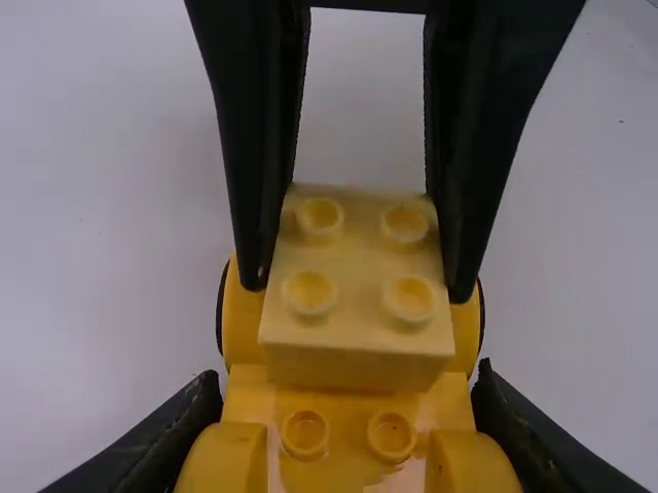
what correction lines the end effector up with the pale yellow four-stud block seen at (355, 270)? horizontal and vertical
(in inches) Digits only. Positive means right and down.
Answer:
(0.1, -1.4)
How far is the pale yellow four-stud block seen at (355, 270) from where the picture was taken (inches)? Digits only.
Answer:
3.0
